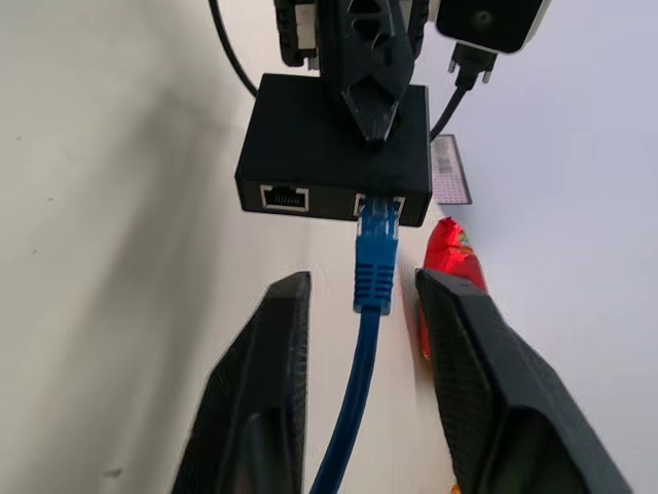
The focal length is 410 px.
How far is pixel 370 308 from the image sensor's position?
0.105 metres

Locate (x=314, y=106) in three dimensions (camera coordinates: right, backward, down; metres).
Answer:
(-0.003, -0.123, -0.043)

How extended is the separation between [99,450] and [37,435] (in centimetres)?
2.0

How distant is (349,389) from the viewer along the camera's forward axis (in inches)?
4.03

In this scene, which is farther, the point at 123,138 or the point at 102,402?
the point at 123,138

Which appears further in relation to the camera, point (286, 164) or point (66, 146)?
point (66, 146)

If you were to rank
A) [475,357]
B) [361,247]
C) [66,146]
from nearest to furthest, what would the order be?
[475,357]
[361,247]
[66,146]

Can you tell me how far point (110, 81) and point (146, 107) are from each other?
0.80 inches

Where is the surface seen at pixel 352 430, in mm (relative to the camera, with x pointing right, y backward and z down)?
(7, -94, 43)

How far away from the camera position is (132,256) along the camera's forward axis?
6.71 inches

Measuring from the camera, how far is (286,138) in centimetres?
11.9

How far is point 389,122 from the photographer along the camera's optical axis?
4.44 inches

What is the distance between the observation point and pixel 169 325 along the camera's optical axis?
0.175 metres

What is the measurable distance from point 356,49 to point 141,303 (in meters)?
0.127

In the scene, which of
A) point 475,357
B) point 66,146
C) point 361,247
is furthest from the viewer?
point 66,146

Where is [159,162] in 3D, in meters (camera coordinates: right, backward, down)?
(-0.084, -0.206, -0.044)

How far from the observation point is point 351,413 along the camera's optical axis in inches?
3.82

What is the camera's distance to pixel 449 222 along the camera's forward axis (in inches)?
18.48

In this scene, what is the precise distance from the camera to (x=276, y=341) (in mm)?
70

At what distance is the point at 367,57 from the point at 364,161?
0.095ft

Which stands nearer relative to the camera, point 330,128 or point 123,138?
point 330,128

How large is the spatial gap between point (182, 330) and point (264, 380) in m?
0.130

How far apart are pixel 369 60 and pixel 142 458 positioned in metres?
0.154
